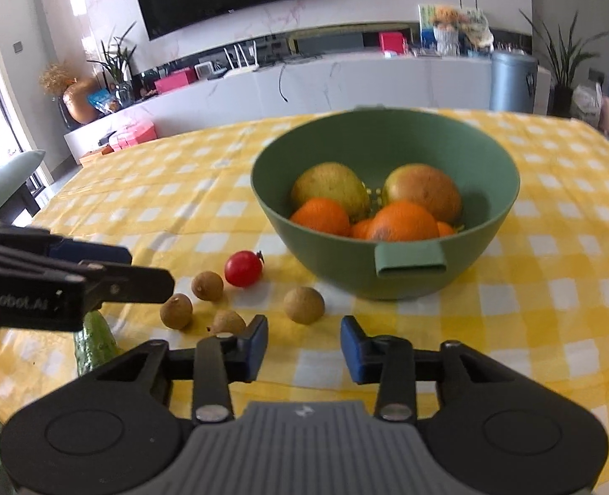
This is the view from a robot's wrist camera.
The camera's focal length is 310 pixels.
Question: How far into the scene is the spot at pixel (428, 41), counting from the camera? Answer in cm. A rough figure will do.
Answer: 140 cm from the camera.

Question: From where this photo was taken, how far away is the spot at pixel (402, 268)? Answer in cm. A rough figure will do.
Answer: It's about 13 cm away.

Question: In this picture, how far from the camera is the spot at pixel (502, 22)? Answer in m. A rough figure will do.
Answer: It's about 1.21 m away.

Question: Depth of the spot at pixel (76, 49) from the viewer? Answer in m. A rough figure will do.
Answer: 1.60 m or so.

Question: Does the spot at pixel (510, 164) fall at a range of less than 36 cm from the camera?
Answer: yes

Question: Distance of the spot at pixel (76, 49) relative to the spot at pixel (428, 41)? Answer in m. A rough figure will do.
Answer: Estimated: 2.55 m.

